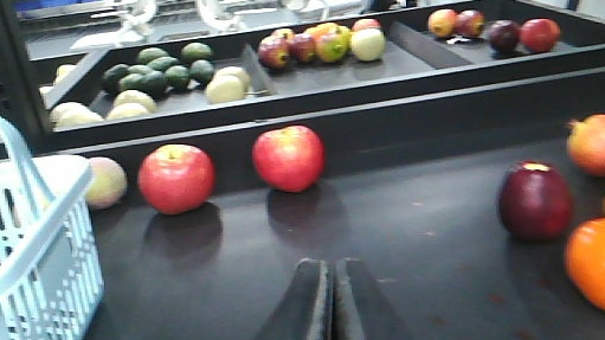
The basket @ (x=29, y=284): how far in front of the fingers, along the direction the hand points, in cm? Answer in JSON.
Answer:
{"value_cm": 29.2}
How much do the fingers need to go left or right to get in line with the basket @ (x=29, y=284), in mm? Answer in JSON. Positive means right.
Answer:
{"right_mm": -227}
